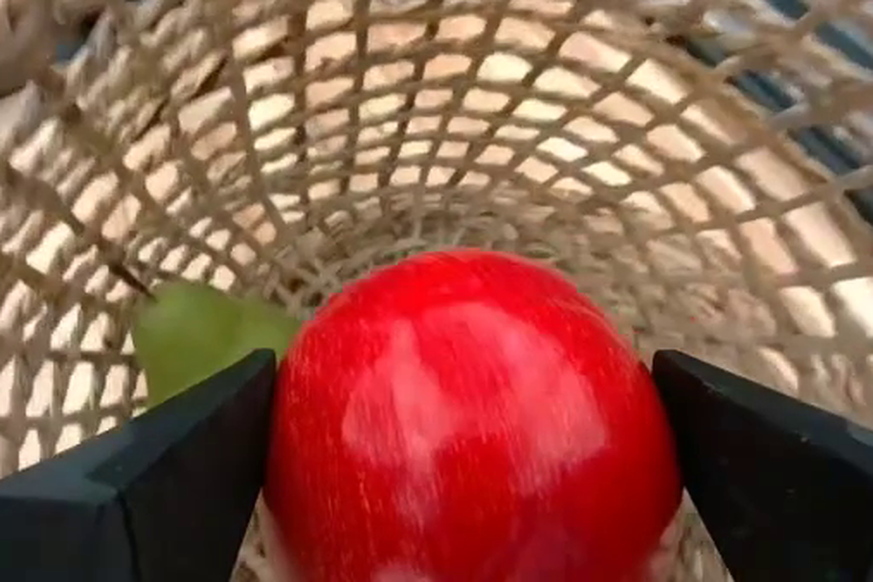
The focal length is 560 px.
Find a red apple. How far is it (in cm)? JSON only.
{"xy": [467, 419], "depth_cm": 7.9}
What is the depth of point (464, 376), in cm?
8.2
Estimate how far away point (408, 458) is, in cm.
7.8
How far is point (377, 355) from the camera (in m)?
0.09
